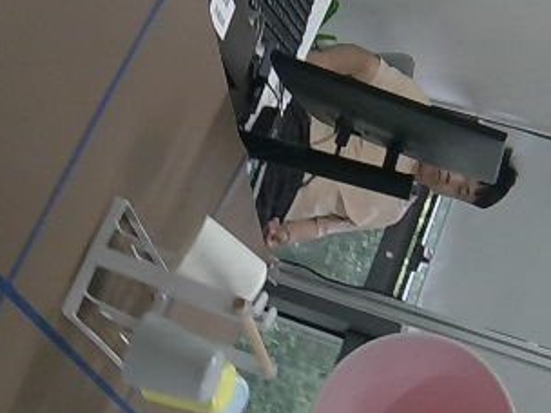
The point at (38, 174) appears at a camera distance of 70.5 cm.
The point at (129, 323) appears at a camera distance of 85.6 cm.
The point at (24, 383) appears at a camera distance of 78.3 cm.
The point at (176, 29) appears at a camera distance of 89.1 cm.
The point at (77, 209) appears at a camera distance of 79.0 cm.
